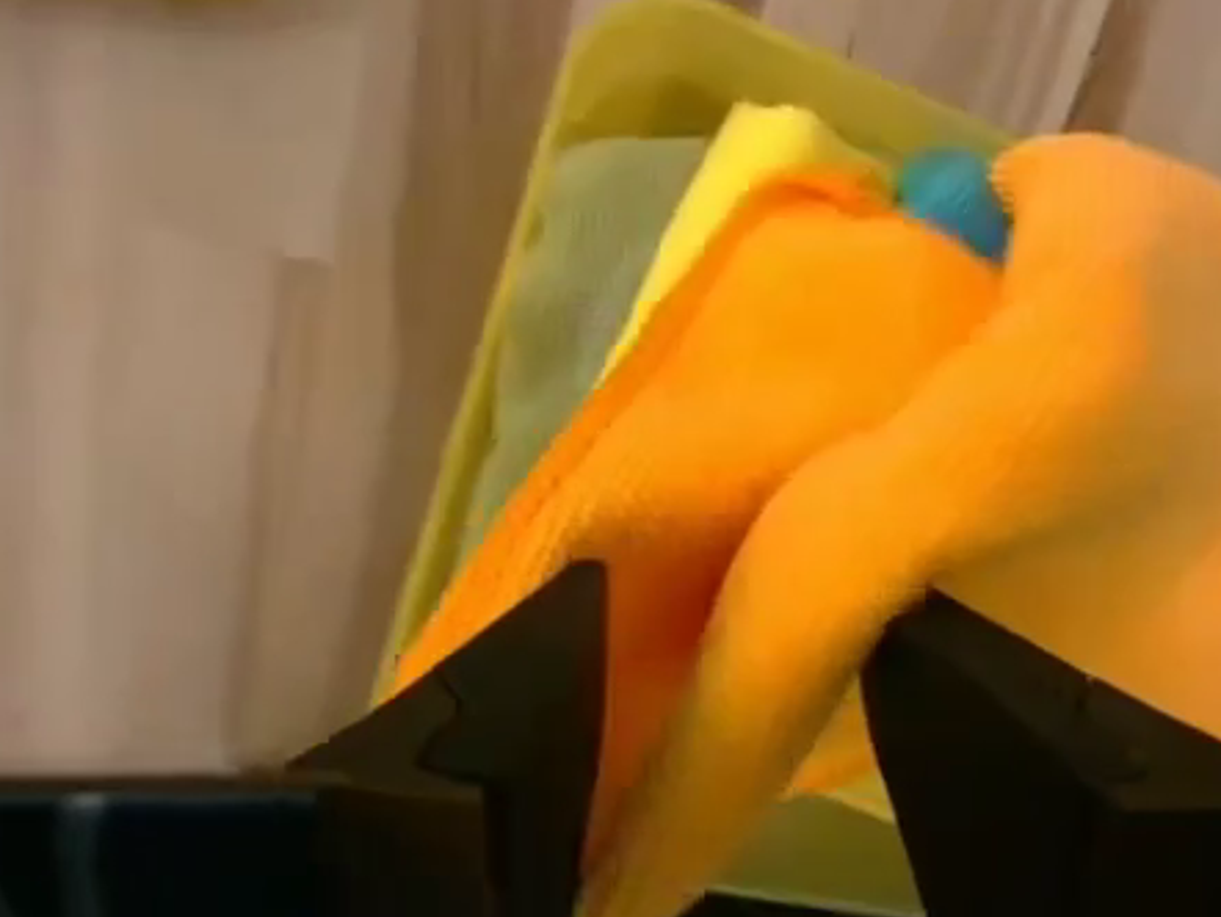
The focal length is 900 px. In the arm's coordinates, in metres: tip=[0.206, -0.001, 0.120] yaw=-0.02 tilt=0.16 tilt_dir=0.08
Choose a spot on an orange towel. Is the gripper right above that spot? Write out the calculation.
Orange towel: pixel (741, 650)
Where the gripper would land: (749, 609)
Error right in the picture ≈ -0.005 m
Error up in the picture ≈ 0.006 m, ignoring height (the point only appears below the landing spot because of the viewpoint)
Picture right, in the arm's axes = (cos(yaw), sin(yaw)) = (cos(-0.02), sin(-0.02)) = (1.000, -0.020)
Picture up, in the arm's axes = (-sin(yaw), cos(yaw)) = (0.020, 1.000)
Move = error right · picture right + error up · picture up = -0.005 · (1.000, -0.020) + 0.006 · (0.020, 1.000) = (-0.005, 0.006) m
New position = tip + move = (0.206, -0.001) + (-0.005, 0.006) = (0.201, 0.005) m
Distance to move = √((-0.005)² + 0.006²) = 0.008 m
Lined up (within 0.02 m)? 0.008 < 0.02, so yes
